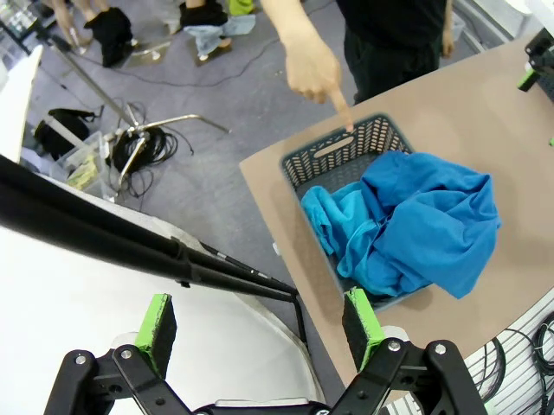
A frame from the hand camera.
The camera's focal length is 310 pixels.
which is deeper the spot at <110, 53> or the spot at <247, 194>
the spot at <110, 53>
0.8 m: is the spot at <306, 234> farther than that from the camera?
no
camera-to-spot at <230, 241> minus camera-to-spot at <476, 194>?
approximately 1.17 m
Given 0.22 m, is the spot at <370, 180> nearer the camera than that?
no
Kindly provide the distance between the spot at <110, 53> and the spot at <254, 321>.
approximately 2.45 m
